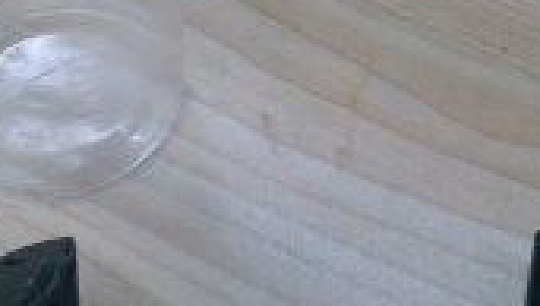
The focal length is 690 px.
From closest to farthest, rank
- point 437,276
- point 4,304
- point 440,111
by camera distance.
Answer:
point 4,304 < point 437,276 < point 440,111

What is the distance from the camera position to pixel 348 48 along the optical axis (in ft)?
0.47

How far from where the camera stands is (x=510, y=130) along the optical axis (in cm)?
13.2

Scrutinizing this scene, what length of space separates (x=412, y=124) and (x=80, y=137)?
6.1 centimetres

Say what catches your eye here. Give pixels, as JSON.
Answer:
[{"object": "cup", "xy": [52, 26]}]

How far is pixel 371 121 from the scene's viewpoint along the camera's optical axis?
0.13m

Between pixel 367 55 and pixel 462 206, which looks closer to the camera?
pixel 462 206

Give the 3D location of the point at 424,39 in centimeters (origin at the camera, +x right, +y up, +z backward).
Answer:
(3.2, 2.3, -14.5)

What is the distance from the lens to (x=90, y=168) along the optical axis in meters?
0.12

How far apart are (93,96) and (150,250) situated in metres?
0.03

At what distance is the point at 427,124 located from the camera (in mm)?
132

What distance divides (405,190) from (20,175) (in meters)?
0.07

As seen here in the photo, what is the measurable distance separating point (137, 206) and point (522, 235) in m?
0.07

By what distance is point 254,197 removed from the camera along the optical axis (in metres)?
0.12

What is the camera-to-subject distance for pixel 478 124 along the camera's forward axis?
132 millimetres

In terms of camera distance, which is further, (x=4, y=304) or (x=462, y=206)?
(x=462, y=206)

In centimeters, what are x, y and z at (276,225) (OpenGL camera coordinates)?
(0.1, -1.3, -11.8)

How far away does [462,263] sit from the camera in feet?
0.38
